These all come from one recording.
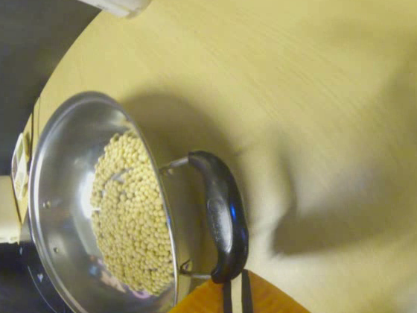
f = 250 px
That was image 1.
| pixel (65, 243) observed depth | 265 millimetres |
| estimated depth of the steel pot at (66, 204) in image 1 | 278 millimetres |
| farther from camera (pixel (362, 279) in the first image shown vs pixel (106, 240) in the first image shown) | Pixel (106, 240) in the first image shown |
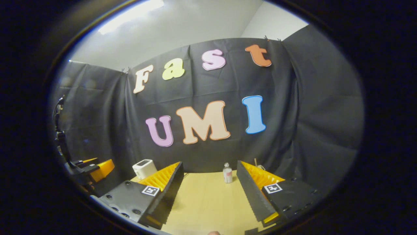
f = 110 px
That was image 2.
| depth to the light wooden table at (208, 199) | 447 millimetres |
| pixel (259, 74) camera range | 686 millimetres |
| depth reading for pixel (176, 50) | 748 millimetres |
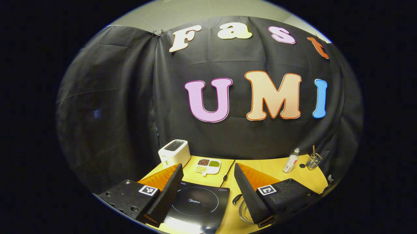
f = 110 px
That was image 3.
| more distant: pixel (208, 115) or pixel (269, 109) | Pixel (208, 115) |
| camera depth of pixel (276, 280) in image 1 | 165 millimetres |
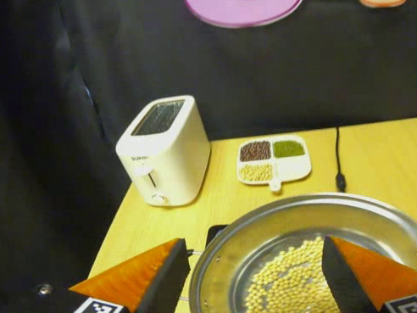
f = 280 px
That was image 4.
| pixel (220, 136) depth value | 647 millimetres |
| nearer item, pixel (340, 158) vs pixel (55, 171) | Pixel (340, 158) |
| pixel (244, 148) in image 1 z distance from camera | 195 millimetres |
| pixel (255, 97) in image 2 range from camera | 703 millimetres |
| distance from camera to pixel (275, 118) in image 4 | 599 millimetres |
